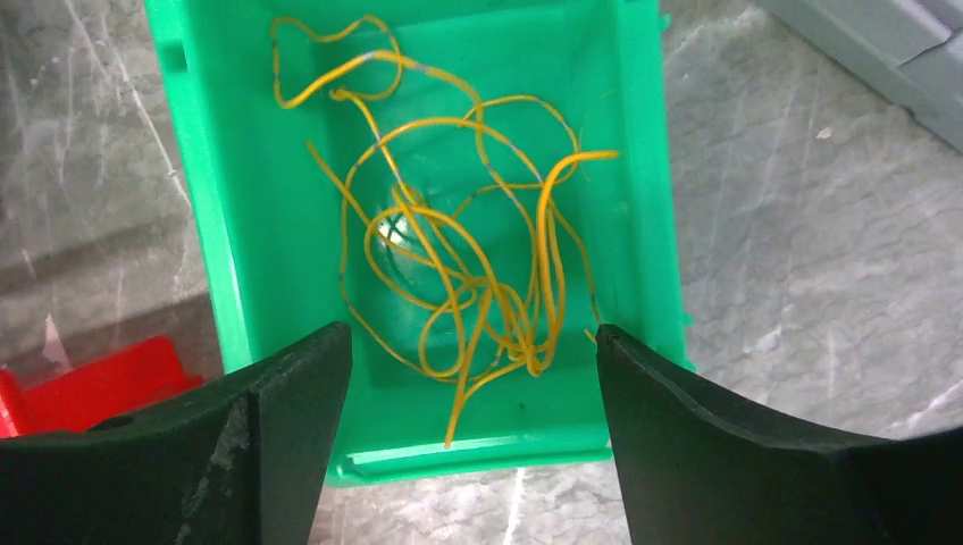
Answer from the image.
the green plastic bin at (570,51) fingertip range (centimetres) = 11.3
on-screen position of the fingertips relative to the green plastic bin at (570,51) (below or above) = below
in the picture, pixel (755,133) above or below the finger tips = above
